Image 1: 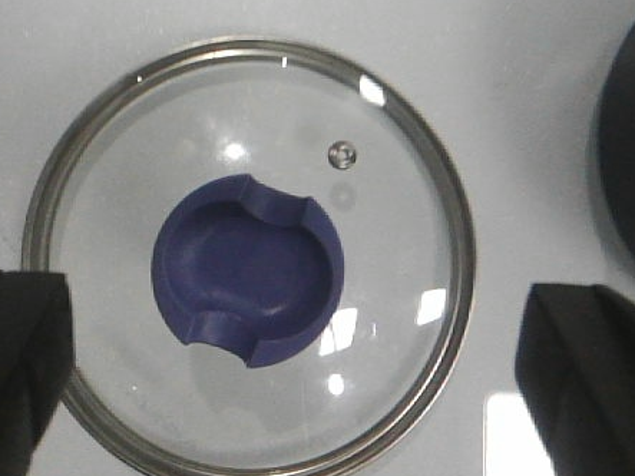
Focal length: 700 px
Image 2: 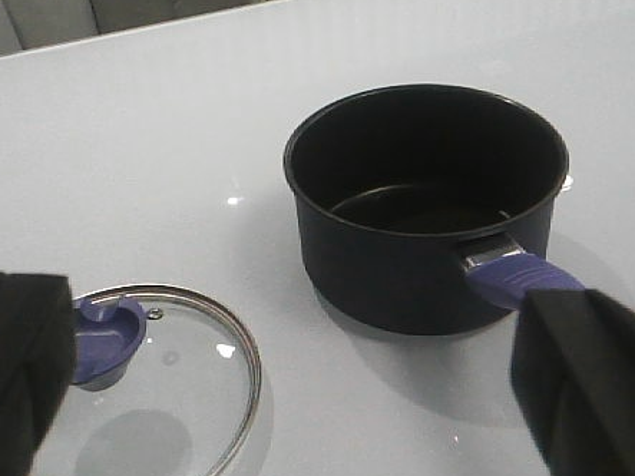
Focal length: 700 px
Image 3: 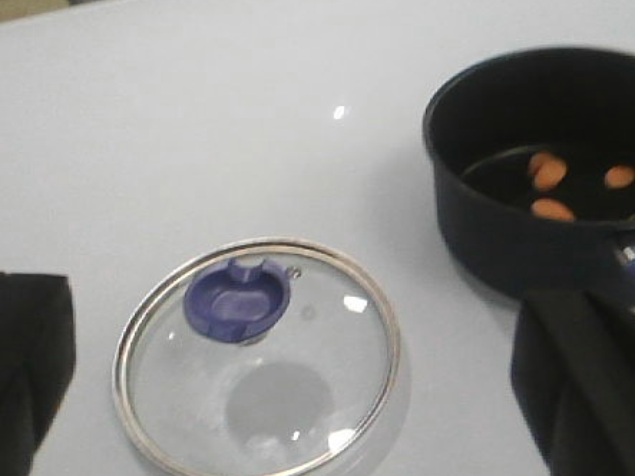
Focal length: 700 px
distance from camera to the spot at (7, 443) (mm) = 81
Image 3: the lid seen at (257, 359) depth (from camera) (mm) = 433
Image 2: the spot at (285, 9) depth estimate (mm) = 858
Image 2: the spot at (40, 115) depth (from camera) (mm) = 691
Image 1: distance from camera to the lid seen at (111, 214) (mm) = 277
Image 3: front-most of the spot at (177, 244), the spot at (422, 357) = spot at (422, 357)
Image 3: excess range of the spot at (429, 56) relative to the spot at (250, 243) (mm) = 149
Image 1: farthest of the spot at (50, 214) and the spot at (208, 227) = spot at (50, 214)
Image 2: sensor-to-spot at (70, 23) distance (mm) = 1061
